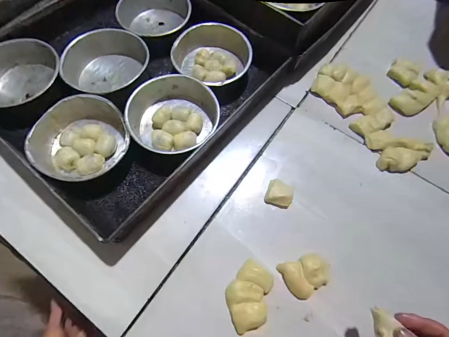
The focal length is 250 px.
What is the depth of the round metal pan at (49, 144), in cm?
41.6
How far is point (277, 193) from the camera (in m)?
0.415
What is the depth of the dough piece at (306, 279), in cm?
37.4
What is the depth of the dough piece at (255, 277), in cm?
37.0
